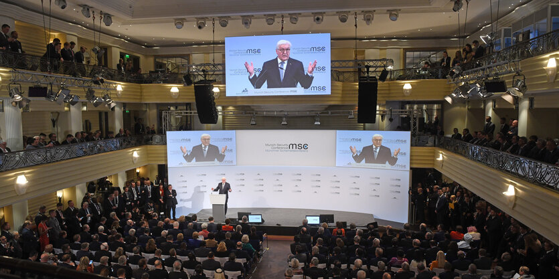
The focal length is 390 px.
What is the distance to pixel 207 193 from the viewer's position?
17.0 meters

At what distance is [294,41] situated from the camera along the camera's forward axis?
1542 centimetres

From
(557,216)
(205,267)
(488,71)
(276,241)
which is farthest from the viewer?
(276,241)

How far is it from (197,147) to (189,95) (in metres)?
3.22

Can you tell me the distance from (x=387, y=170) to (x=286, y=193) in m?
4.35

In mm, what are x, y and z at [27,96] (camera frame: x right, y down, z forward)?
(-7613, -1296, 11789)

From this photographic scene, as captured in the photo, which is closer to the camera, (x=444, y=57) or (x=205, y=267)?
(x=205, y=267)

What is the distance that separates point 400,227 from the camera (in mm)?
15148

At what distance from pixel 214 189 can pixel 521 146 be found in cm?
1096

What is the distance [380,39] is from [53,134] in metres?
15.7

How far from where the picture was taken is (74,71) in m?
14.1

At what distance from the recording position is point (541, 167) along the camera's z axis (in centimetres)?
797

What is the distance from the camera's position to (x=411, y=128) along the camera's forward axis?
15195mm

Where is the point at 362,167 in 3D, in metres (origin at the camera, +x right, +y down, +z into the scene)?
(3.37, 1.14, 15.83)

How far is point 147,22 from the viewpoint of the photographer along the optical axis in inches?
649

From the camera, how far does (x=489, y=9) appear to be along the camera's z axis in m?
14.5

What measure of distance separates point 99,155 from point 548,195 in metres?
14.0

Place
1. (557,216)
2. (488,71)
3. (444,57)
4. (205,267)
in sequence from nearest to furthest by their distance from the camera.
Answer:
(557,216), (205,267), (488,71), (444,57)

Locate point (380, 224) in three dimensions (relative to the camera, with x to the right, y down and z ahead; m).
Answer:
(4.02, 3.38, 15.50)

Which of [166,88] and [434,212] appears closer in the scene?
[434,212]

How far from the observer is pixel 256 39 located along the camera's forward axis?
15.6m

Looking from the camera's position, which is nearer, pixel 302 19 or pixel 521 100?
pixel 521 100

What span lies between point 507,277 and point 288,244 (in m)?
7.31
